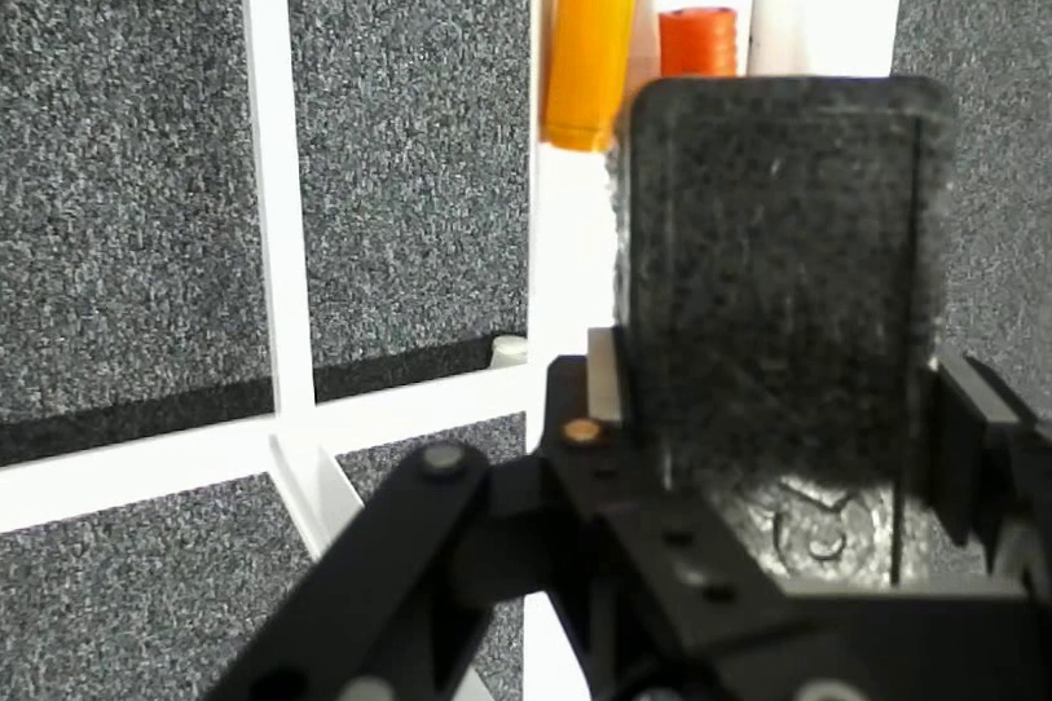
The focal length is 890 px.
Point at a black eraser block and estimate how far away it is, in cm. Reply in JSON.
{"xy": [780, 171], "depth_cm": 13.9}
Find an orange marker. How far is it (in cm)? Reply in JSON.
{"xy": [694, 29], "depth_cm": 19.5}
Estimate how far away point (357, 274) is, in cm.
100.2
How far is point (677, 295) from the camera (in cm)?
14.1
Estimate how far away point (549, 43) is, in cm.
19.0
